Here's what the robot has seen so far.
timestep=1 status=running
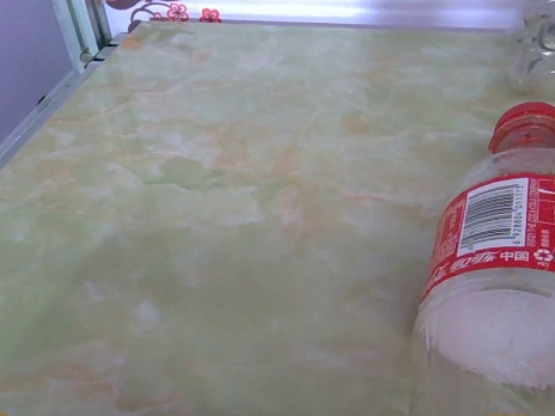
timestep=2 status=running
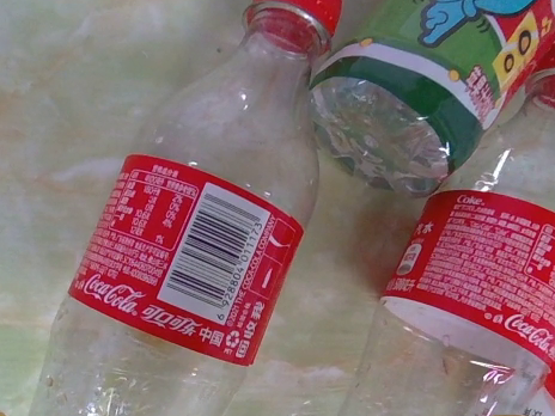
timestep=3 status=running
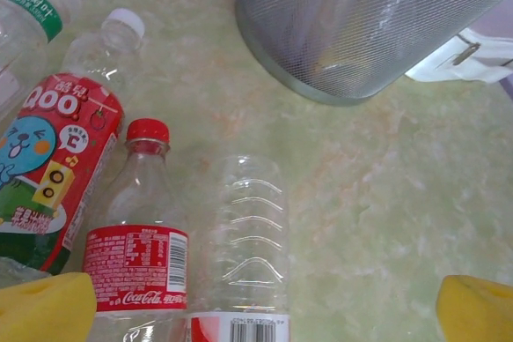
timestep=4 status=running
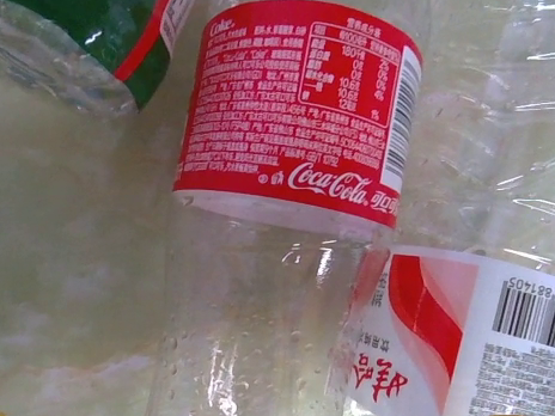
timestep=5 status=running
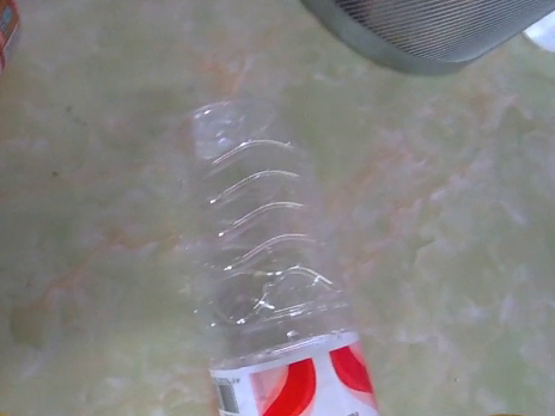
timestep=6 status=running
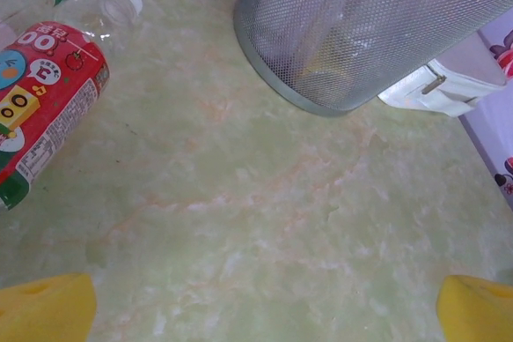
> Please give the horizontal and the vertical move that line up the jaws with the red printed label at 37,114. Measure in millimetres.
131 mm to the left, then 1 mm up.
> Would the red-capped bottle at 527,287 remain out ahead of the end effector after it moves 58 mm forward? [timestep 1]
No.
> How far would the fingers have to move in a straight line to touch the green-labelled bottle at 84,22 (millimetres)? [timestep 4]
87 mm.
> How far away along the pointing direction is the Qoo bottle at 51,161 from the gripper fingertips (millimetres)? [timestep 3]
98 mm.
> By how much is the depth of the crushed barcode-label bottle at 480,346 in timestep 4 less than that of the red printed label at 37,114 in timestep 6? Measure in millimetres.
81 mm.
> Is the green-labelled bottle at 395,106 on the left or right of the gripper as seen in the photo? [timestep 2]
Right.
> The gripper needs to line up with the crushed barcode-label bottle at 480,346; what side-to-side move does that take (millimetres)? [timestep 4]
58 mm to the right.
